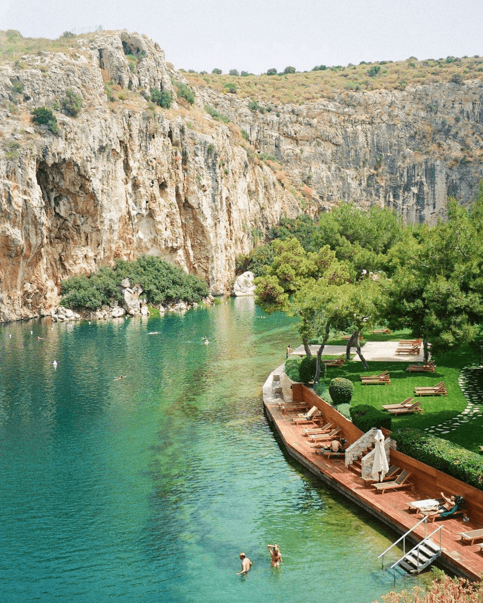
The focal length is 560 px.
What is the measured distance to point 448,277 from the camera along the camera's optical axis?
70.2 feet

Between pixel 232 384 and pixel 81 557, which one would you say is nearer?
pixel 81 557

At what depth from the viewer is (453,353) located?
1275 inches

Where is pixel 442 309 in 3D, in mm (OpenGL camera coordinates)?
(7193, -302, -19906)

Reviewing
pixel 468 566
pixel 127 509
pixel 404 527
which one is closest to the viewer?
pixel 468 566

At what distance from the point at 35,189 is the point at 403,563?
60401 mm

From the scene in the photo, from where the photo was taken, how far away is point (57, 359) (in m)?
42.8

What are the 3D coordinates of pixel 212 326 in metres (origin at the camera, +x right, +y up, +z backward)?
(-3.02, -2.62, -58.59)

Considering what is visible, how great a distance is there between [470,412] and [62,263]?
200 ft

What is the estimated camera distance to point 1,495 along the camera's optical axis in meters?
19.9

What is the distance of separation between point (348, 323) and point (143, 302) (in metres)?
48.7

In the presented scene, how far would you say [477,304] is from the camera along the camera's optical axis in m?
19.2

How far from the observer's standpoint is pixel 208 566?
49.0 feet

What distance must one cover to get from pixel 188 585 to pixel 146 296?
62.4 meters

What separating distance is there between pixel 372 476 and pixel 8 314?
56.6 meters

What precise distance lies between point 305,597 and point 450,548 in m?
3.89

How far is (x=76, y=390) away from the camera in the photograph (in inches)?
1332

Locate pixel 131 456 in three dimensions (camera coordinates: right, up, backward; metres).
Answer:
(-4.56, -6.45, -23.12)

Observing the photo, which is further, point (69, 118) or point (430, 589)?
point (69, 118)

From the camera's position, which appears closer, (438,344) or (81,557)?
(81,557)

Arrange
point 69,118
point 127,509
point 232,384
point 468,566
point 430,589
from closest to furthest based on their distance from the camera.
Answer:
point 430,589
point 468,566
point 127,509
point 232,384
point 69,118

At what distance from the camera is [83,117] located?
71250 millimetres

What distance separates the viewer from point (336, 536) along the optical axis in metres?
16.1
